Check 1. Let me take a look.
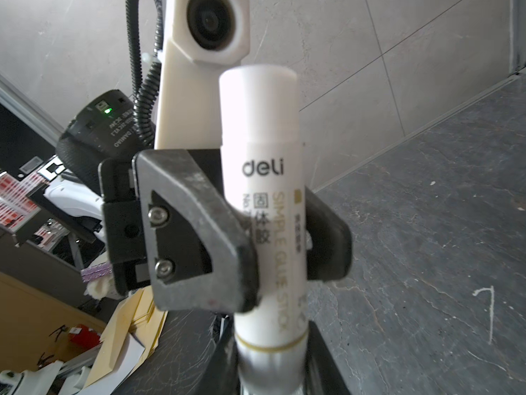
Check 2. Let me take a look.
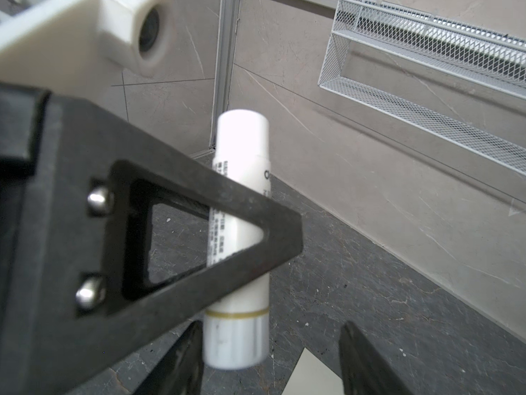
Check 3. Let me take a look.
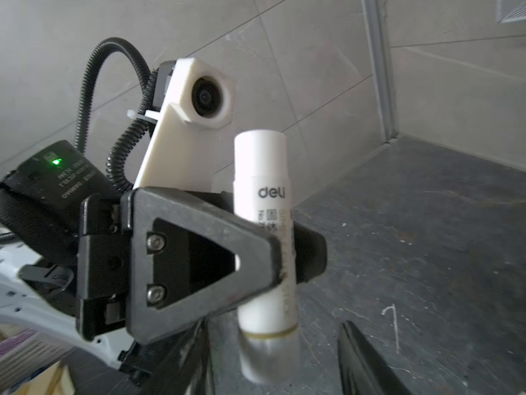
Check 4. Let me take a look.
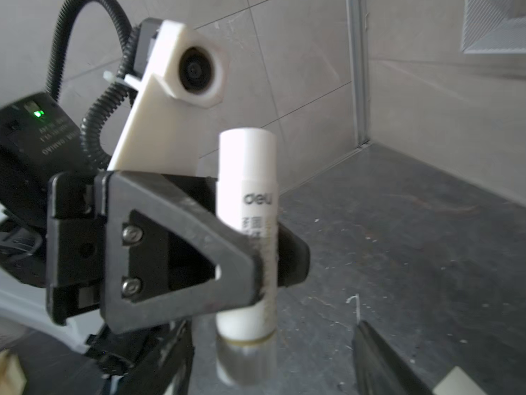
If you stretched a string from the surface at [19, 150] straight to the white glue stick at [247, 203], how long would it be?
15.9 centimeters
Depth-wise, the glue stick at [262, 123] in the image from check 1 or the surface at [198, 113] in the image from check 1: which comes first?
the glue stick at [262, 123] in the image from check 1
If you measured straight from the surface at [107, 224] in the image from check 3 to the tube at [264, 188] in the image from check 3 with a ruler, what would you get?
8.9 centimeters
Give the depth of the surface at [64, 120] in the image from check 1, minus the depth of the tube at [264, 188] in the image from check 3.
48.0 centimeters
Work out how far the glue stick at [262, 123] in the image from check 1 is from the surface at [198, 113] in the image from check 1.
8.0 centimeters
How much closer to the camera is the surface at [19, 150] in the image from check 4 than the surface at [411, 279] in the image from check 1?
20.7 centimeters
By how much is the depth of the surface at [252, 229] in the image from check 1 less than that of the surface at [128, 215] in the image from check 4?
4.0 centimeters
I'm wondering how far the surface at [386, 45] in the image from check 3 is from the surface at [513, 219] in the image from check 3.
49.4 centimeters
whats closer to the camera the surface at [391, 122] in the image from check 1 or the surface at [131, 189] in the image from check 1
the surface at [131, 189] in the image from check 1
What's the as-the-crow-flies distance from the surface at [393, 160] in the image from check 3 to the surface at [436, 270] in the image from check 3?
33.4 centimeters
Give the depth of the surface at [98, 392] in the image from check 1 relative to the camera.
59.9 centimeters
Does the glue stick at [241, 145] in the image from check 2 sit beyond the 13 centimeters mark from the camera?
no
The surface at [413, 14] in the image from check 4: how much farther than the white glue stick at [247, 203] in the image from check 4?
41.6 centimeters
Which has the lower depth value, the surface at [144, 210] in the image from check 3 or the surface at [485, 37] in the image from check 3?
the surface at [144, 210] in the image from check 3
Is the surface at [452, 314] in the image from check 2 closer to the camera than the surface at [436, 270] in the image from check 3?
no
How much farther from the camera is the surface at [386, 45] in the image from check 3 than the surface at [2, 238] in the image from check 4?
42.5 centimeters
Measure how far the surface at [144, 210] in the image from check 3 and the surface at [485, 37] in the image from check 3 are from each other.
62.8 centimeters
